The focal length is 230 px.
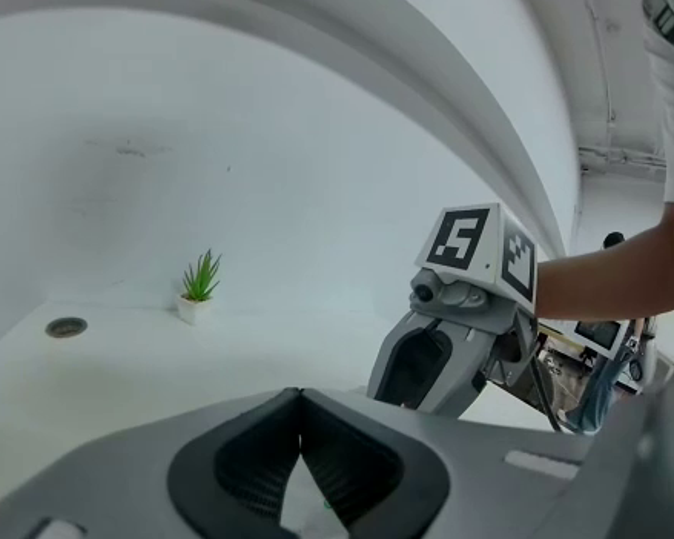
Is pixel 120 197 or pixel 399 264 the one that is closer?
pixel 120 197

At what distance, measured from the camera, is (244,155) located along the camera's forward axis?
39.6cm

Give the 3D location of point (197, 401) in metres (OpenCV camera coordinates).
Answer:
(-0.151, 0.149, 0.205)

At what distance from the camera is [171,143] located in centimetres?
31.5

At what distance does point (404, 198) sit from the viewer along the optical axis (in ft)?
2.190

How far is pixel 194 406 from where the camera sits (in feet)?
0.647

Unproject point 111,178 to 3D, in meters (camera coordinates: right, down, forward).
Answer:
(-0.374, -0.162, 0.269)

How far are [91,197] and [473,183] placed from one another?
119.0cm

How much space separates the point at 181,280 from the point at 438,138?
2.776 ft

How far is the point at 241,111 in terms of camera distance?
0.370 metres

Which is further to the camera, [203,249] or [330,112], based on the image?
[330,112]

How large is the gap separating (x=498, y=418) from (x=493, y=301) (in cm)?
36.8

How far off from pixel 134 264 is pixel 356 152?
542 mm

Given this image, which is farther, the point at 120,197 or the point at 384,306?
the point at 384,306

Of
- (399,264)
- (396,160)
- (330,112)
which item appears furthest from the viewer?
(399,264)

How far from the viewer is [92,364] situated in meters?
0.178

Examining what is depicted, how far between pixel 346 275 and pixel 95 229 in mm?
558

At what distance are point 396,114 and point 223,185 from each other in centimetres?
50.9

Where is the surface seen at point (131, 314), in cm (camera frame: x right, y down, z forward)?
(-36.4, 7.9, 31.2)

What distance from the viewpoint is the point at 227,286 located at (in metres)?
0.437

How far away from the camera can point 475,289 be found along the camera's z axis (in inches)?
6.78

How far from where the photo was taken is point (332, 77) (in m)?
0.454

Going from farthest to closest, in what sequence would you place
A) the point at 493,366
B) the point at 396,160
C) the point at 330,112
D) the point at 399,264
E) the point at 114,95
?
the point at 399,264 → the point at 396,160 → the point at 330,112 → the point at 114,95 → the point at 493,366
